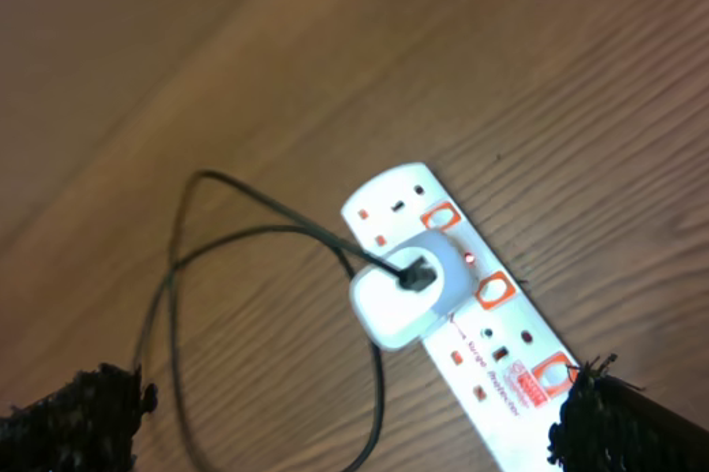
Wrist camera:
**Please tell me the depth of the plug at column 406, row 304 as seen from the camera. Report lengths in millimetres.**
The depth is 239 mm.

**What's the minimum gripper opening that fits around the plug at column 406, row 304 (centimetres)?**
Somewhere near 4.8 cm.

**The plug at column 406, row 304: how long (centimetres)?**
I'd say 6.8 cm.

